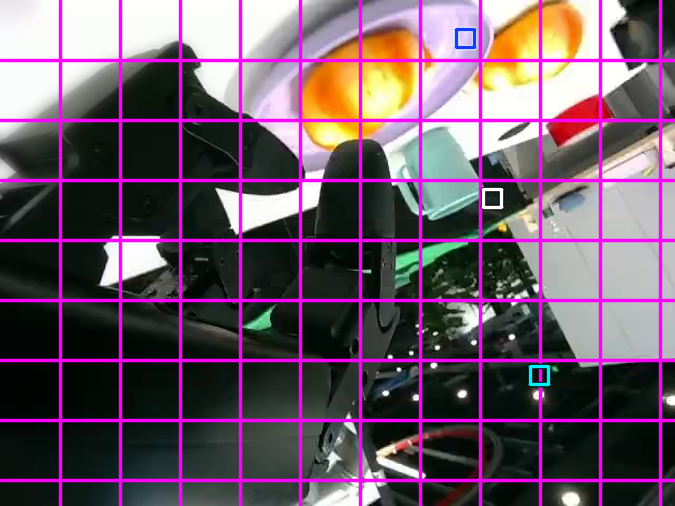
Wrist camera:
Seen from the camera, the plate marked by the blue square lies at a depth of 0.302 m.
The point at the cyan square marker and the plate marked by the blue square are 4.389 m apart.
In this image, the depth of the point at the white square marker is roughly 1.156 m.
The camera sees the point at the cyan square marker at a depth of 4.034 m.
